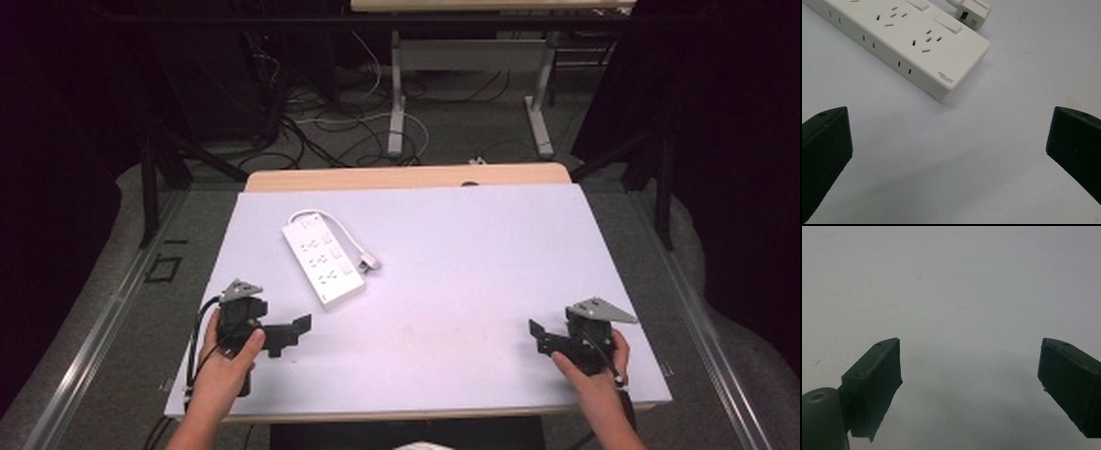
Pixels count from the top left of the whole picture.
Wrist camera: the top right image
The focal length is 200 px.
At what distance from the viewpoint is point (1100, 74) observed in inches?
11.85

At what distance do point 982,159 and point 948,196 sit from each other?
4.4 centimetres

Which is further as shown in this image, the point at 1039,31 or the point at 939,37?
the point at 1039,31

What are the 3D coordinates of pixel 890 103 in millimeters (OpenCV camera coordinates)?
(-54, -8, 175)

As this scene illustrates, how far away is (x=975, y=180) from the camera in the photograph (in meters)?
0.166

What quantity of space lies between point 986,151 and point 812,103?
0.152 m

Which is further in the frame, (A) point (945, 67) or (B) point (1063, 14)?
(B) point (1063, 14)

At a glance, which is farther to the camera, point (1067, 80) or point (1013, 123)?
point (1067, 80)

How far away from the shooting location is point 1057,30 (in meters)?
0.322

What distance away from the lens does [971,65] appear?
0.630ft

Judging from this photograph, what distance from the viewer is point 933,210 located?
0.145m

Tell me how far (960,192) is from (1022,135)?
88 millimetres

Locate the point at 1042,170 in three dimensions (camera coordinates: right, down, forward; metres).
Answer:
(0.083, 0.053, 0.191)

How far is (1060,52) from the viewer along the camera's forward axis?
0.967ft

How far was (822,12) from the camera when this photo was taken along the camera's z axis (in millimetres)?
192

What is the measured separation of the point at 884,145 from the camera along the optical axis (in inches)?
6.16

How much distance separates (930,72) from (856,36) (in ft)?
0.278
